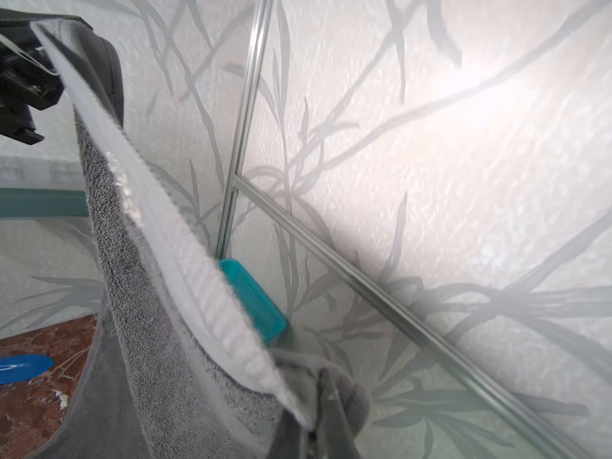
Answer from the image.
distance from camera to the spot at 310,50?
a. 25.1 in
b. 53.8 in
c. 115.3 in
a
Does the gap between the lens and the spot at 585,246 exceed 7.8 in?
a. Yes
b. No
a
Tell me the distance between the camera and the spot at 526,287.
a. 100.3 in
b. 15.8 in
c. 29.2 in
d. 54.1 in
b
